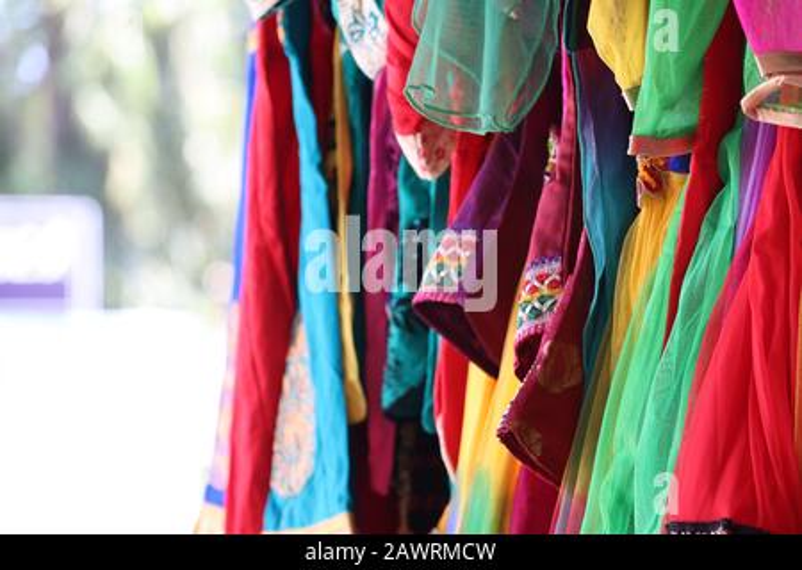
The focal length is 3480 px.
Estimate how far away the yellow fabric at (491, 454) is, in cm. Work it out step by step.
Endpoints: (515, 312), (471, 534)
Real size ≈ 33.8 cm
Apparent size = √((515 - 471)² + (534 - 312)²) = 226 px
Depth = focal length · real size / apparent size = 3480 · 33.8 / 226 = 520.5 cm
